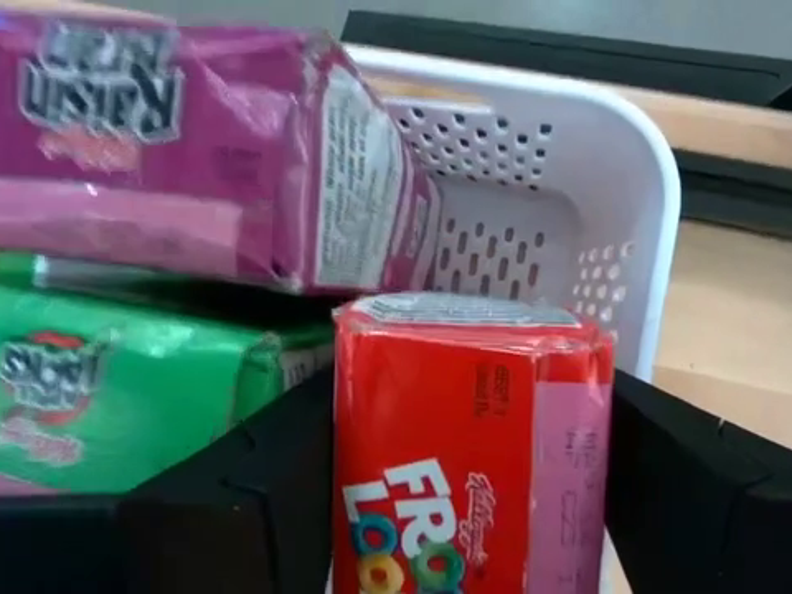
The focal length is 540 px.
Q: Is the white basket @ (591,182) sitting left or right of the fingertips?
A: Right
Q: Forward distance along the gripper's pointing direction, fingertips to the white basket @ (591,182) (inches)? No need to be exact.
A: 3 in
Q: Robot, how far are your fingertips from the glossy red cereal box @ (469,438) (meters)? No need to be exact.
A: 0.04 m
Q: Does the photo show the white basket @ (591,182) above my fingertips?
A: Yes
